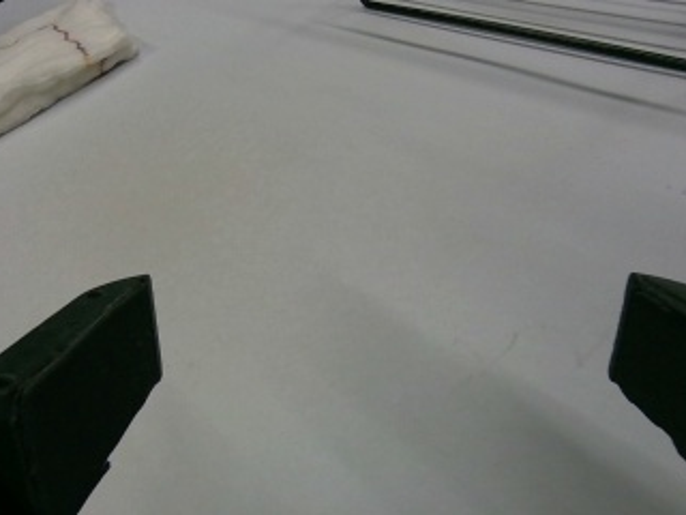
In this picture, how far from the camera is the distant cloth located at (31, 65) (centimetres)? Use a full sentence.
The distant cloth located at (31, 65) lies at roughly 32.2cm from the camera.
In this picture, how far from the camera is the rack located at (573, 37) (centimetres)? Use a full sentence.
The rack located at (573, 37) lies at roughly 22.1cm from the camera.
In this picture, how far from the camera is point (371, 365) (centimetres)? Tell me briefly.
Point (371, 365) lies at roughly 14.5cm from the camera.
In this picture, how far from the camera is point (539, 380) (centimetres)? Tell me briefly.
Point (539, 380) lies at roughly 13.1cm from the camera.
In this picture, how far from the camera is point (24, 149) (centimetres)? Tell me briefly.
Point (24, 149) lies at roughly 28.2cm from the camera.
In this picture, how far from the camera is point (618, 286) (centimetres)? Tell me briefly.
Point (618, 286) lies at roughly 14.3cm from the camera.
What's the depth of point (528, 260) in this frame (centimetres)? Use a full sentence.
As far as I can tell, point (528, 260) is 15.5cm from the camera.
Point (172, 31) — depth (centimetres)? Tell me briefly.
Measured from the camera, point (172, 31) is 33.9cm away.
